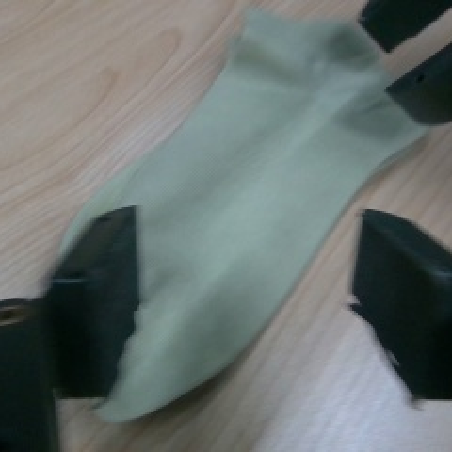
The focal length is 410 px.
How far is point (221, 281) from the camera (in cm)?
15.3
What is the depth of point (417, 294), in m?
0.076
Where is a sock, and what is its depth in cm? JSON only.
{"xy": [264, 170], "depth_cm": 17.9}
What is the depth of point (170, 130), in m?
0.182
